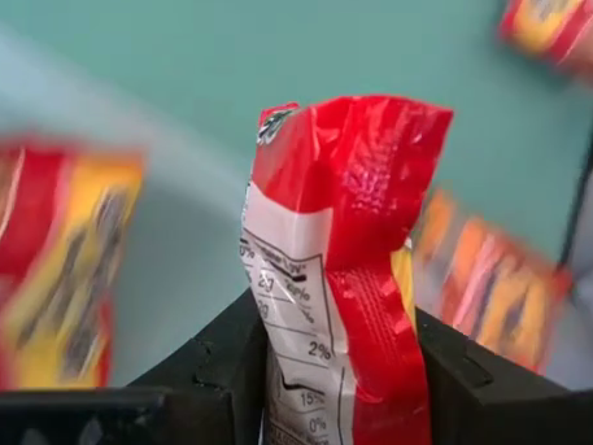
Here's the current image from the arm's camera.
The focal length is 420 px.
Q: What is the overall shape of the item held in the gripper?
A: It is long and narrow, standing taller than it is wide.
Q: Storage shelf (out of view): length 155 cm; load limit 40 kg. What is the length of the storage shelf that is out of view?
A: 155 cm
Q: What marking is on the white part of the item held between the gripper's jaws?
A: It has a printed nutrition facts panel with black text, lines and percentages.
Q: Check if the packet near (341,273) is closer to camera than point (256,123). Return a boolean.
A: True
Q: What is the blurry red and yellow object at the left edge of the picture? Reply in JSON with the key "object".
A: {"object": "packet"}
